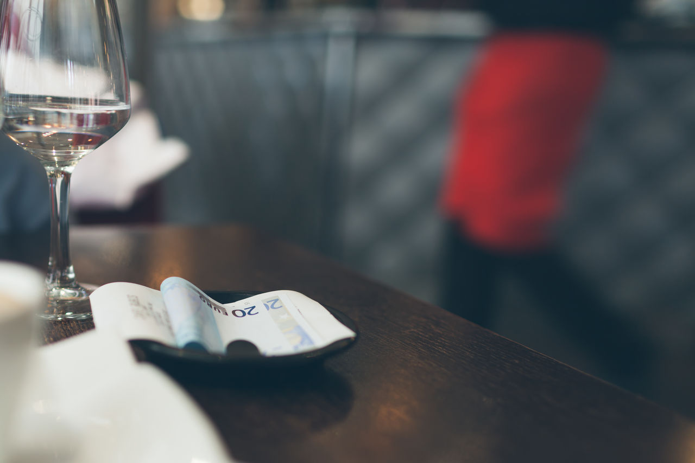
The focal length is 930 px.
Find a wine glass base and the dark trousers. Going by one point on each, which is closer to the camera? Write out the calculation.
Wine glass base: at (69, 303), depth ≈ 70.3 cm
Dark trousers: at (549, 297), depth ≈ 174.1 cm
Compare the depths: 70.3 < 174.1
Answer: wine glass base
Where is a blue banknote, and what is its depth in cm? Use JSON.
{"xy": [191, 316], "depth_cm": 64.3}
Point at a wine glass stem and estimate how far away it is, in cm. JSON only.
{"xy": [59, 229], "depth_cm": 71.2}
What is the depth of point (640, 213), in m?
1.676
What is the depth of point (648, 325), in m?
1.699
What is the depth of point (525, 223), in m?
1.494
